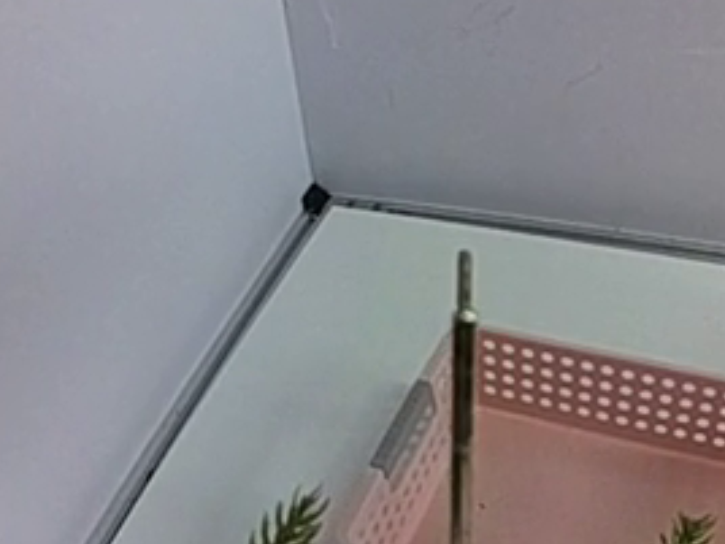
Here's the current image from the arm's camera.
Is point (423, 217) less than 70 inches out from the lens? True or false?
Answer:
True.
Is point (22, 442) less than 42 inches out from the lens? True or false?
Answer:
True.
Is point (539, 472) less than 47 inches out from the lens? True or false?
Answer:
True.
